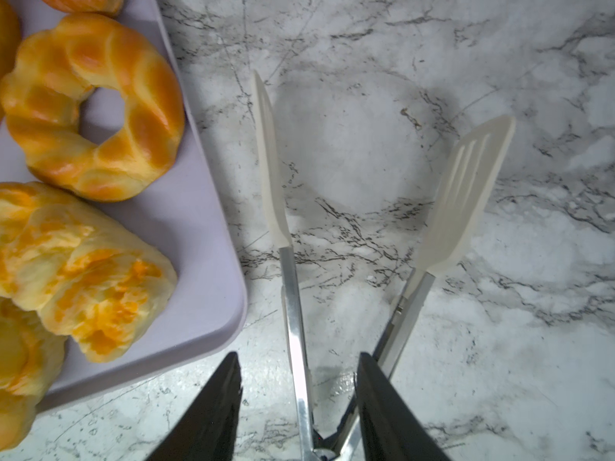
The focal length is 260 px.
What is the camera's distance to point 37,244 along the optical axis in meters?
0.131

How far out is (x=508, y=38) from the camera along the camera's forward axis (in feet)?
0.606

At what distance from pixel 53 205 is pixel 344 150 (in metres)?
0.179

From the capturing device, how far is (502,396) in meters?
0.198

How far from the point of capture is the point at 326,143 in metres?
0.182

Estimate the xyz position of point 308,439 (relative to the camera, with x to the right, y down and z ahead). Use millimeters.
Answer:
(1, 111, 150)

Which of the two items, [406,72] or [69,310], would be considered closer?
[69,310]

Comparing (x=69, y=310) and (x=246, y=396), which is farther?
(x=246, y=396)

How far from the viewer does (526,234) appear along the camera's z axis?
0.192 metres

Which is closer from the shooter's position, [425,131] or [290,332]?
[290,332]

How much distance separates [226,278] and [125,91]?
0.126 metres

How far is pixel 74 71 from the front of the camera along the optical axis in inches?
5.90

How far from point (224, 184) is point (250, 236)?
0.039 m

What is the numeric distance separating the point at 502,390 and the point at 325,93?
0.240 metres

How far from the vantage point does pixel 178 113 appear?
157mm

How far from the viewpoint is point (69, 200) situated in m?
0.151

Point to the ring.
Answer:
(102, 119)

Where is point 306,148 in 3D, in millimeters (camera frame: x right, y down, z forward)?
(-1, -54, 181)
